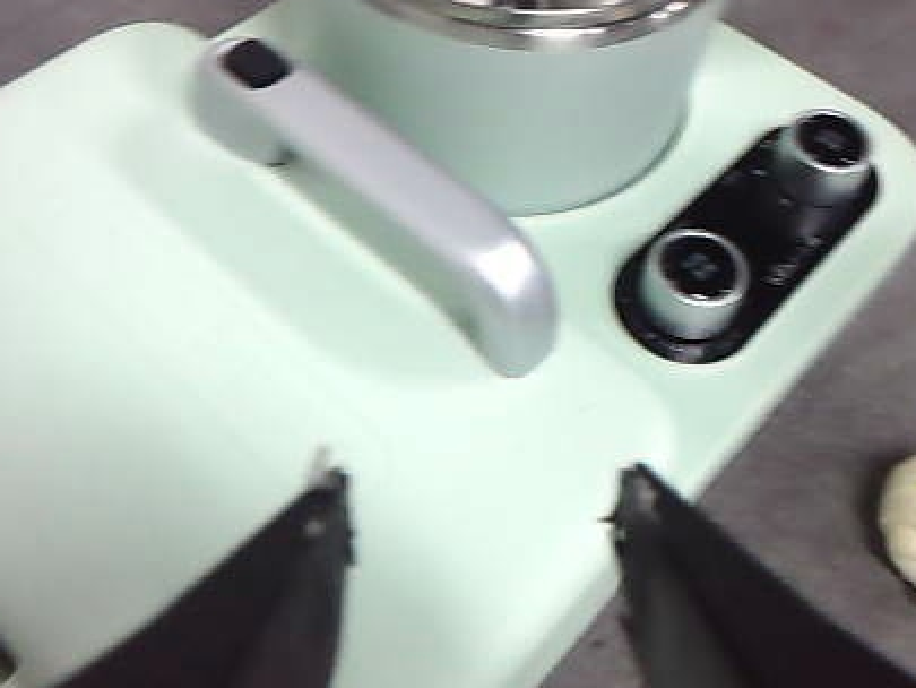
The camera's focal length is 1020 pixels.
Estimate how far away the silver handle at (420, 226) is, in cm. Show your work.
Actual size ≈ 13.7 cm
Edge pixels: (206, 49), (553, 336)
Size in pixels = √((553 - 206)² + (336 - 49)²) = 450 px
Depth = focal length · actual size / size in pixels = 1020 · 13.7 / 450 = 31.1 cm
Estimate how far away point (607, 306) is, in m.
0.349
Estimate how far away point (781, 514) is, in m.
0.370
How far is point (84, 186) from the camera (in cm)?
32.3
